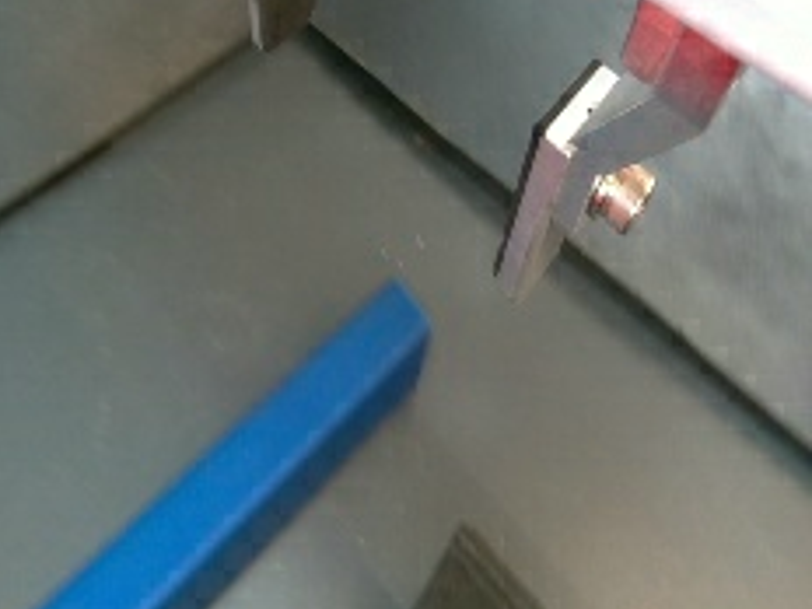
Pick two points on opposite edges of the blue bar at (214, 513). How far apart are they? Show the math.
Actual size ~ 3.3 cm
Edge pixels: (182, 479), (254, 556)
Size in pixels = sqrt((254 - 182)**2 + (556 - 479)**2) = 105 px
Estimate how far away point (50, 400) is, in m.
0.20
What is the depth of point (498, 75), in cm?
26.1
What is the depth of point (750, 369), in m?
0.21
